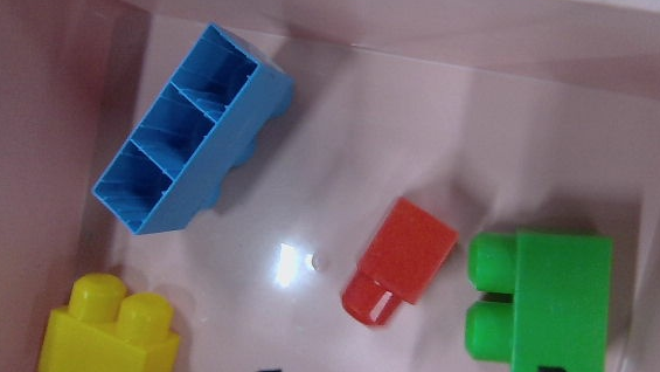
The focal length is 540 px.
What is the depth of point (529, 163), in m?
0.259
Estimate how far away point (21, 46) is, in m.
0.263
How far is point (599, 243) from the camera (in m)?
0.223
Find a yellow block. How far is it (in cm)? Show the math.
Position in the image: (110, 348)
Opposite edges: (50, 316), (172, 368)
Span in pixels = sqrt((172 - 50)^2 + (368 - 316)^2) = 133 px
Physical span: about 6.9 cm
Depth = focal length * physical span / span in pixels = 540 * 6.9 / 133 = 28.0 cm
